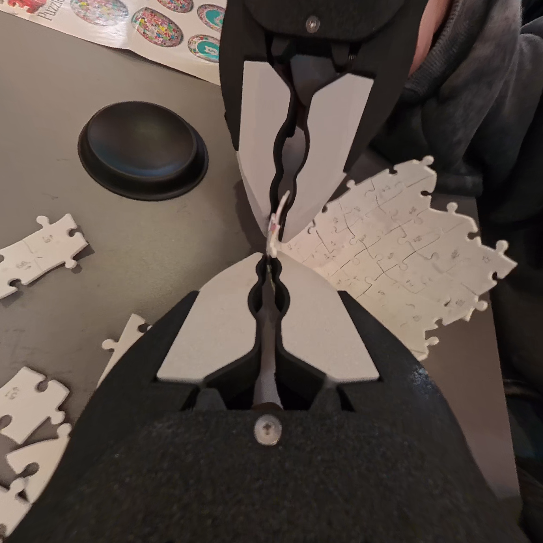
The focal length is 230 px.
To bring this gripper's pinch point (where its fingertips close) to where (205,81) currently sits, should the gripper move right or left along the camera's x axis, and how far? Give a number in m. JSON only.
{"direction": "left", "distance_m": 0.063}

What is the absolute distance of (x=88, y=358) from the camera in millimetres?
132

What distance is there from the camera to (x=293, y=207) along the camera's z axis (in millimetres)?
135

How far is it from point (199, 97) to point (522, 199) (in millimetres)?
409

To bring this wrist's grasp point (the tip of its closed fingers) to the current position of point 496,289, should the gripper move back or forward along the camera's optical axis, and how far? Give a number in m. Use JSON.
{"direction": "forward", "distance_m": 0.165}

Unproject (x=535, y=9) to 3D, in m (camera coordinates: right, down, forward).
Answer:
(1.703, -1.690, 1.469)

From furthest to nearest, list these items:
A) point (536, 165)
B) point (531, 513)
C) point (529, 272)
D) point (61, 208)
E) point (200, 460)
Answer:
1. point (529, 272)
2. point (536, 165)
3. point (531, 513)
4. point (61, 208)
5. point (200, 460)

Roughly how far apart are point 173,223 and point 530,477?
0.392 metres

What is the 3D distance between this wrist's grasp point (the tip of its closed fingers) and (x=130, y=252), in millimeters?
96

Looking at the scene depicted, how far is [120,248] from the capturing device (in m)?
0.154

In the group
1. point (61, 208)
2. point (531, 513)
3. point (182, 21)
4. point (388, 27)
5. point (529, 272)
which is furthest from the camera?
point (529, 272)

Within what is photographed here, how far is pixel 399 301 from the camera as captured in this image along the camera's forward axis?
16.2 cm

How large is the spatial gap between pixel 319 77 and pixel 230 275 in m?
0.118

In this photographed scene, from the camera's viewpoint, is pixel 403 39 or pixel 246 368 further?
pixel 403 39

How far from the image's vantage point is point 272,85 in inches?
4.52

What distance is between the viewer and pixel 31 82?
0.563ft

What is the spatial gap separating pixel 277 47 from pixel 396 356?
0.466 feet

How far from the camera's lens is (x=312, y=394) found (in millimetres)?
69

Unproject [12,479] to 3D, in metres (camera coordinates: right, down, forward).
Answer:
(-0.124, 0.100, 0.109)

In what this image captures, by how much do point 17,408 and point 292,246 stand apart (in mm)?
178

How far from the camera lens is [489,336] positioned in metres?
0.229

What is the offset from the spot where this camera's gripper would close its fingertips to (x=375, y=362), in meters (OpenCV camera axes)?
(0.032, 0.036, -0.076)

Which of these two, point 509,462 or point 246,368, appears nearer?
point 246,368

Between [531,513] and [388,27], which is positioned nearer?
[388,27]

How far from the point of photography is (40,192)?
151mm

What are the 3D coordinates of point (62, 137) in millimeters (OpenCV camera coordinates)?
(-153, -98, 166)

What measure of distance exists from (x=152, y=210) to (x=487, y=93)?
27.0 cm
